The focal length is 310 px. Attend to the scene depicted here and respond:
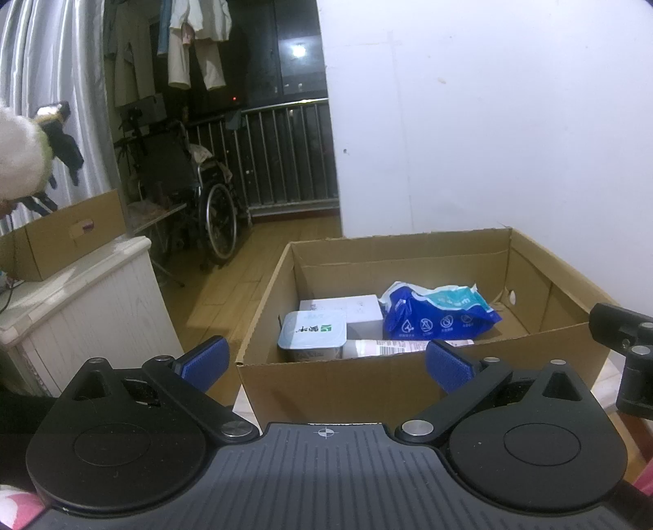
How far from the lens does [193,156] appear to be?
150.2cm

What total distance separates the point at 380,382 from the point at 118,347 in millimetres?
540

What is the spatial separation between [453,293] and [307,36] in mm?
2425

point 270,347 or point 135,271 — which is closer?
point 270,347

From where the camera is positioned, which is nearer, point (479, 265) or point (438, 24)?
point (479, 265)

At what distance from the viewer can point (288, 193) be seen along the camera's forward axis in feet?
7.759

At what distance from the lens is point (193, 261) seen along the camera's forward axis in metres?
1.892

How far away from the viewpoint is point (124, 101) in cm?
138.0

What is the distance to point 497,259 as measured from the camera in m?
0.358

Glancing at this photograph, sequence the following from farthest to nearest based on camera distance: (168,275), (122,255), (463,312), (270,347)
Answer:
(168,275) → (122,255) → (463,312) → (270,347)

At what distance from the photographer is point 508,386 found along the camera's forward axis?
77 millimetres

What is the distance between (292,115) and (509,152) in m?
1.793

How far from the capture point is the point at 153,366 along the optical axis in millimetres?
82

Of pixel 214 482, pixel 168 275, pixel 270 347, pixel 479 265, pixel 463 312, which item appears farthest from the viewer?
pixel 168 275

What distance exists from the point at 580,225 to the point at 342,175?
76.4 centimetres

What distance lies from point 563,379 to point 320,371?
0.416 ft

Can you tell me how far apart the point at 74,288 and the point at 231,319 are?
957 millimetres

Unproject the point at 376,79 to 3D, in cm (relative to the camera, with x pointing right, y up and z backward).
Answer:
(12.5, 50.4, -68.6)

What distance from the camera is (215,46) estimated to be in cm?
153.6

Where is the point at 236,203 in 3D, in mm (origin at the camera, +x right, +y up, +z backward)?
(-709, 511, -2233)

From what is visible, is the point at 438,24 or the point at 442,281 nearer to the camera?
the point at 442,281

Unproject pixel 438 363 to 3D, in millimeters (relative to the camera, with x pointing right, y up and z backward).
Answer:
(45, -39, -116)

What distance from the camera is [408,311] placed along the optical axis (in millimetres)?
308
